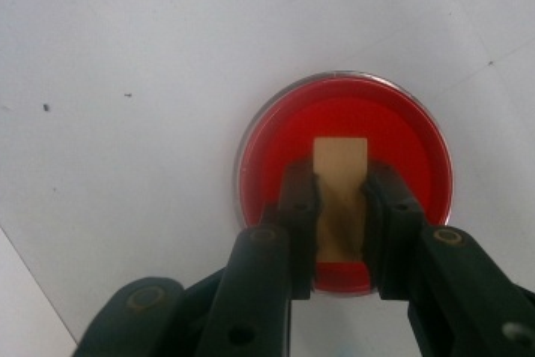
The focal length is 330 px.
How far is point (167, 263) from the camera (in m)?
0.123
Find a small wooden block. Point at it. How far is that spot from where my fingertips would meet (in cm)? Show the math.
Where the fingertips would meet: pixel (335, 195), depth ~ 11.2 cm
Small wooden block: pixel (340, 167), depth ~ 9.2 cm
Forward = object depth - fingertip depth = 9.2 - 11.2 = -2.0 cm
Right of the fingertips ~ 0.0 cm
Down from the fingertips ~ -0.9 cm
Straight-line distance = sqrt(forward**2 + right**2 + down**2) = sqrt((-2.0)**2 + 0.0**2 + (-0.9)**2) = 2.2 cm
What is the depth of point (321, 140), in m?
0.093
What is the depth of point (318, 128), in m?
0.116
